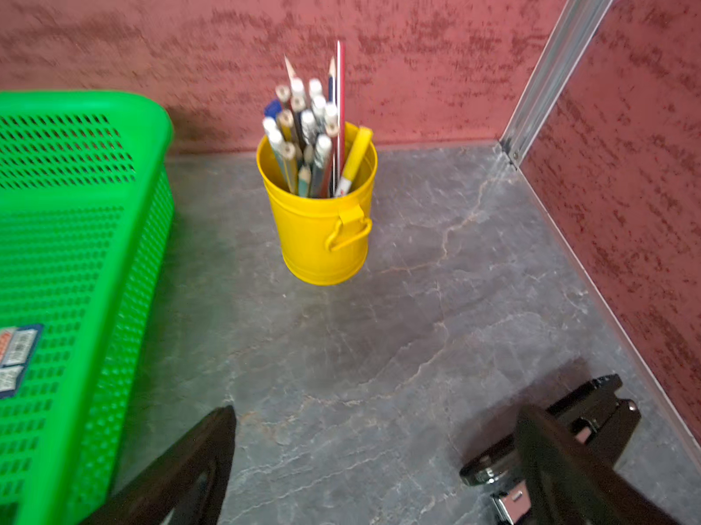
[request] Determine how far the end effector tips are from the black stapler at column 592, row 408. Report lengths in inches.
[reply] approximately 8.9 in
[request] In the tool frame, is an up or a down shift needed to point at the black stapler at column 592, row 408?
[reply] down
